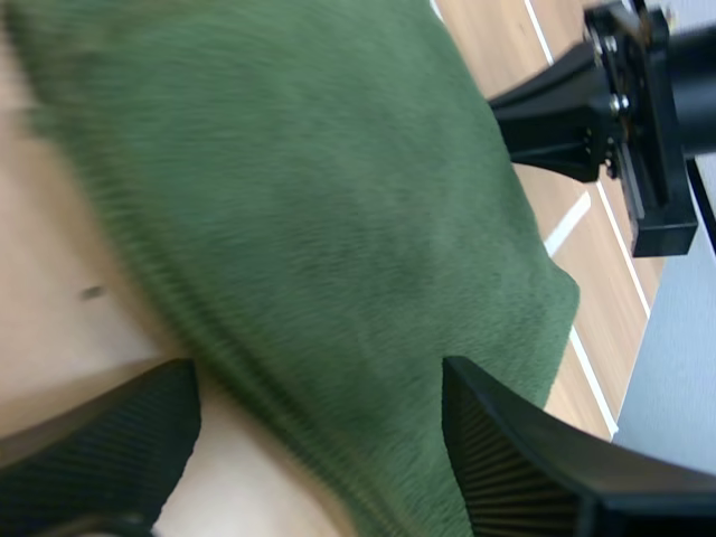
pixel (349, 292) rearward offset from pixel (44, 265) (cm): 5
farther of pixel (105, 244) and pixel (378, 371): pixel (378, 371)
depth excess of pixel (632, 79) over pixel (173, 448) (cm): 8
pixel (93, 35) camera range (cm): 11
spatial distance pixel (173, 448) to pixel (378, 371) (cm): 7
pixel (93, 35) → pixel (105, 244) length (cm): 6
